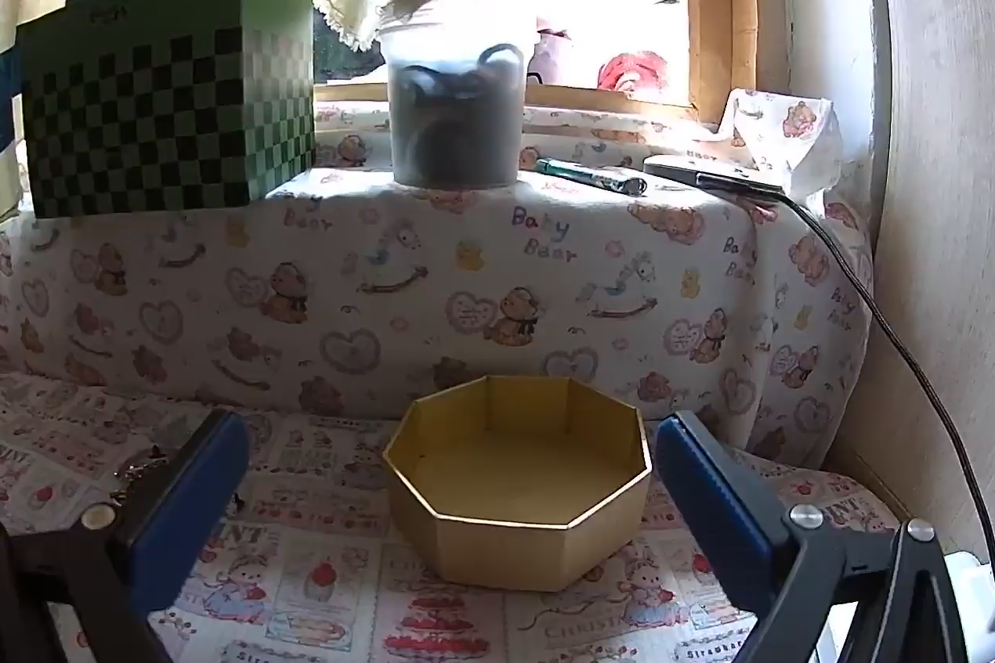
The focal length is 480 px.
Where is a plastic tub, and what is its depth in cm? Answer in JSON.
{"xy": [455, 84], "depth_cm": 24.1}
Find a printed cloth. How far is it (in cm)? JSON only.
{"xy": [311, 631], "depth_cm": 14.6}
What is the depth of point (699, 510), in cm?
7.9
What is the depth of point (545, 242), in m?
0.251
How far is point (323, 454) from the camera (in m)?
0.254
